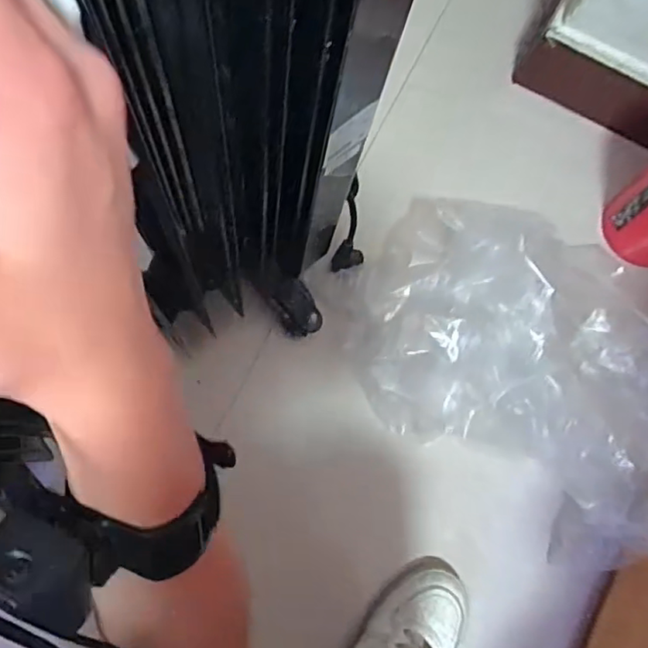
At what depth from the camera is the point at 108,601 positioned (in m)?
0.280

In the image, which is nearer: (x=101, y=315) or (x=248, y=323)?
(x=101, y=315)

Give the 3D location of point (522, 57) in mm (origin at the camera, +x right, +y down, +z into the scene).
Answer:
(262, -357, 848)

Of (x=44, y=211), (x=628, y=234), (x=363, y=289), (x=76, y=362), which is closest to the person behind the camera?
(x=44, y=211)

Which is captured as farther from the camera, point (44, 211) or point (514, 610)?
point (514, 610)

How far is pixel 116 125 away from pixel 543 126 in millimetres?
786

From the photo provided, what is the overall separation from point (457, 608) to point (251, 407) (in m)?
0.336

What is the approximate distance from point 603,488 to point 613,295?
0.205m

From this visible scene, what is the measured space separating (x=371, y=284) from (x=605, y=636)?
47.7cm

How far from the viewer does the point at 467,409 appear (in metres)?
0.674

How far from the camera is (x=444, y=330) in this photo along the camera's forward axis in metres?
0.622

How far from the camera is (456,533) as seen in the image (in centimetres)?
71.2

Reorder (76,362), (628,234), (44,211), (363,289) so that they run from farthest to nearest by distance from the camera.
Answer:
(628,234) > (363,289) > (76,362) > (44,211)

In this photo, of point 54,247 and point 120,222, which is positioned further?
point 120,222

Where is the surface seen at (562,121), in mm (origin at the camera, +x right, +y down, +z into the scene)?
(305, -261, 816)

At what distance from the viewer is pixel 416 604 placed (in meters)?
0.640

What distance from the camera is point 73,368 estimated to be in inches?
6.04

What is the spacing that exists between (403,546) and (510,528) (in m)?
0.128

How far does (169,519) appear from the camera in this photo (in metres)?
0.211

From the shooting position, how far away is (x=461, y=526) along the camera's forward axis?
71.2 cm

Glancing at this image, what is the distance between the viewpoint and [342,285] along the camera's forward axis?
0.706 metres

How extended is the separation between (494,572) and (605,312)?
0.330 m

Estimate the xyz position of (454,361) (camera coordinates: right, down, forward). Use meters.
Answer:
(0.135, 0.042, 0.627)
